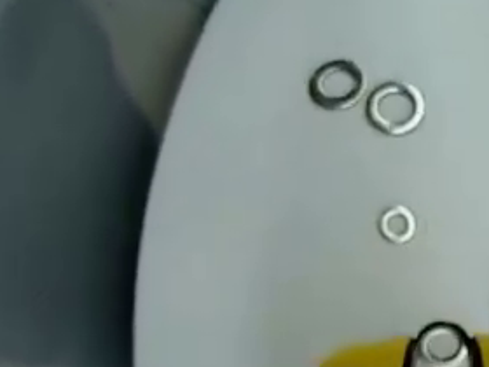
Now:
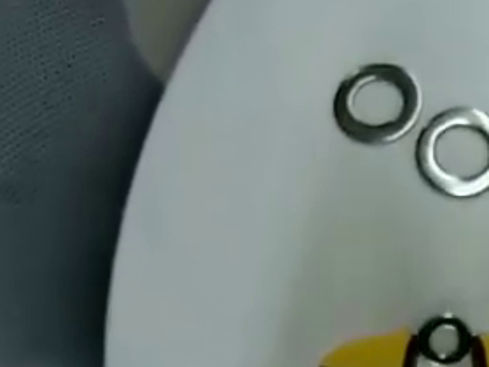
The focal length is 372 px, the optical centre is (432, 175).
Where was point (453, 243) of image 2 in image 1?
[396, 163]
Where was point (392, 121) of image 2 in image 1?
[348, 94]
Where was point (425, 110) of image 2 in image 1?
[369, 86]
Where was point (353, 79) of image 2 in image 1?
[320, 70]
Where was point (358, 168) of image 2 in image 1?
[327, 128]
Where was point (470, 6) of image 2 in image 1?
[394, 15]
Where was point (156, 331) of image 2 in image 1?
[184, 265]
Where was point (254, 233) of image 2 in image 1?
[261, 176]
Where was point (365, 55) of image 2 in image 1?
[326, 54]
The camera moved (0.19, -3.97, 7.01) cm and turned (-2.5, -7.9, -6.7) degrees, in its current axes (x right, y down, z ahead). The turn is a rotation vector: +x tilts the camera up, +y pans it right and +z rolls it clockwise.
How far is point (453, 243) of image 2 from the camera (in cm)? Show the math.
Match in image 1: (396, 163)
Lens distortion: small
Without the rotation = (396, 163) rotated by (2.5, 7.9, 6.7) degrees = (450, 146)
Parallax in y = 146 - 243 = -97 px
Pixels from centre = 146 - 175 = -29 px
Depth = (focal length · move down - pixels from centre · move ahead) / parallax = (372 · (-3.97) - (-29) · 7.01) / (-97) = (-1476.84 - (-203.29)) / (-97) = -1273.55 / (-97) = 13.1 cm
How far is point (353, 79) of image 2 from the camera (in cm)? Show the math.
Match in image 1: (320, 70)
Lens distortion: too large to triangulate
Depth by eye ≈ 14.7 cm
